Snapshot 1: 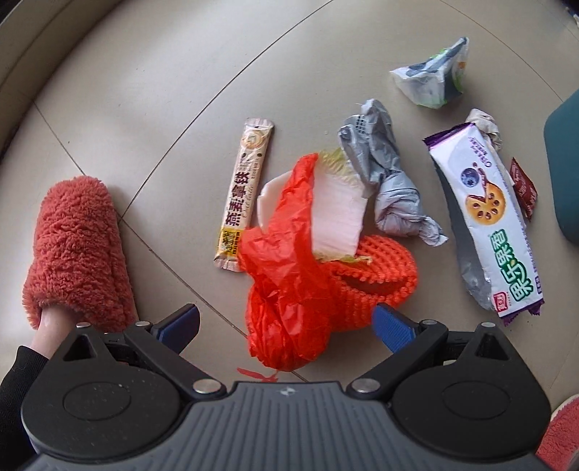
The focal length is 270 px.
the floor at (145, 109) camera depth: 26 cm
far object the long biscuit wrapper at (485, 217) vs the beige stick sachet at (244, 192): the beige stick sachet
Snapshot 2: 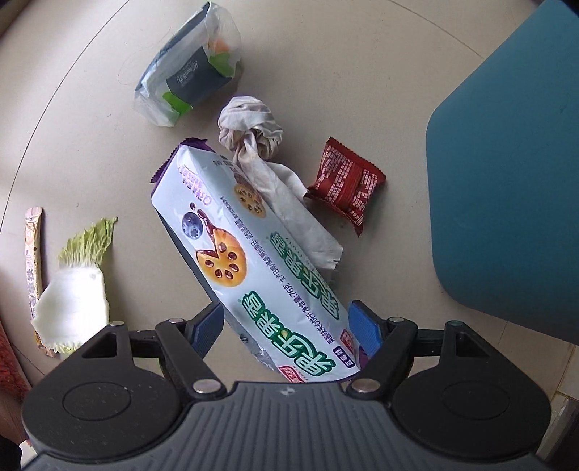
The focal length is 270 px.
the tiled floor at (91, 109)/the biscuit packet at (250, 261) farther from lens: the tiled floor
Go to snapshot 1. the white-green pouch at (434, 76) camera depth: 19 cm
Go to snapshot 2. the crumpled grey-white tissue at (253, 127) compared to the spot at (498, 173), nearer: the spot at (498, 173)
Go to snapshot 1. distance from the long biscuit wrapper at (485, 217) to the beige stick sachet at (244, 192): 21 cm
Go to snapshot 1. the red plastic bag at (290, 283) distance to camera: 15 cm
